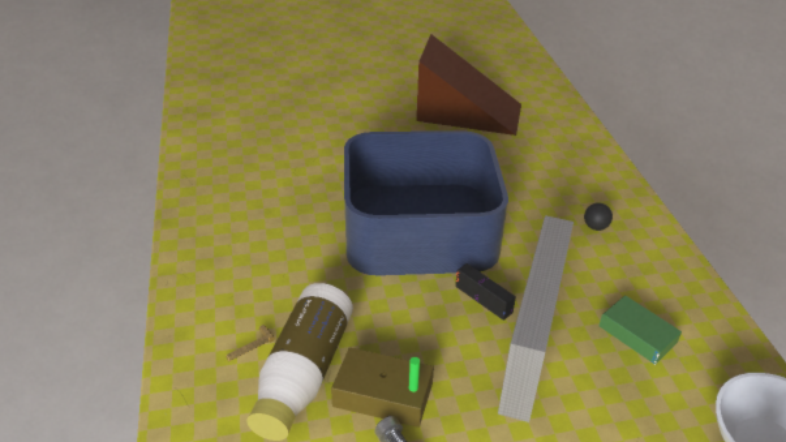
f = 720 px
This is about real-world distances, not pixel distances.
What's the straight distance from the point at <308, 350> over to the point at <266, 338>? 69 mm
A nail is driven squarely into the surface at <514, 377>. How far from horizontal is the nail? 0 degrees
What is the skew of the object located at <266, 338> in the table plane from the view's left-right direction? 36 degrees
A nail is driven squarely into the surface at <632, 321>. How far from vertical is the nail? 0 degrees
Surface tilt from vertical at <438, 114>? 0 degrees
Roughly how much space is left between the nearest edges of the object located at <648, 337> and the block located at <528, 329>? 40 mm
